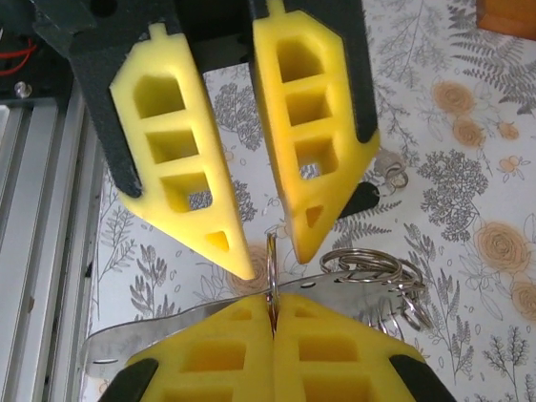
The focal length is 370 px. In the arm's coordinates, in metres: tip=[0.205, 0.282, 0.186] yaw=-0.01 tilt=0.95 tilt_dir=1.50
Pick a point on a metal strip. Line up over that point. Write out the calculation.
Metal strip: at (8, 306)
Going straight down, the gripper lands at: (251, 355)
Gap right in the image ≈ -0.167 m
Gap up in the image ≈ 0.031 m
Image right, in the arm's axes = (cos(yaw), sin(yaw)) = (cos(-0.01), sin(-0.01)) = (1.000, -0.010)
Image up, in the arm's axes = (-sin(yaw), cos(yaw)) = (0.010, 1.000)
Move = gap right × image right + gap up × image up = -0.167 × (1.000, -0.010) + 0.031 × (0.010, 1.000) = (-0.167, 0.033) m
New position = tip + move = (0.205, 0.282) + (-0.167, 0.033) = (0.038, 0.315) m
Length of the move = √((-0.167)² + 0.033²) = 0.170 m
Already lined up (within 0.02 m)? 0.170 ≥ 0.02, so no
